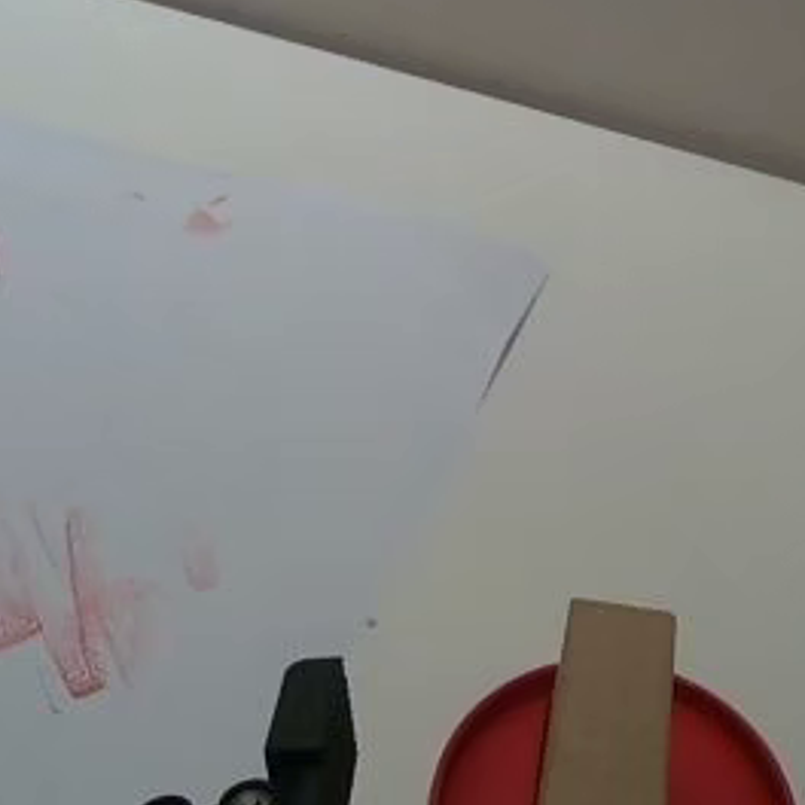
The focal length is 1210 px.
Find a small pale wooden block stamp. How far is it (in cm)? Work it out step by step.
Pixel: (605, 760)
Endpoints: (544, 763), (665, 778)
Size in the image = √((665 − 544)² + (778 − 763)²) = 122 px
Physical size ≈ 1.8 cm
Depth = focal length × physical size / size in the image = 1210 × 1.8 / 122 = 17.9 cm
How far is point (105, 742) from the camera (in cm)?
21.6
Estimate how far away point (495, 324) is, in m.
0.31
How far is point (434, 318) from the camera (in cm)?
31.3
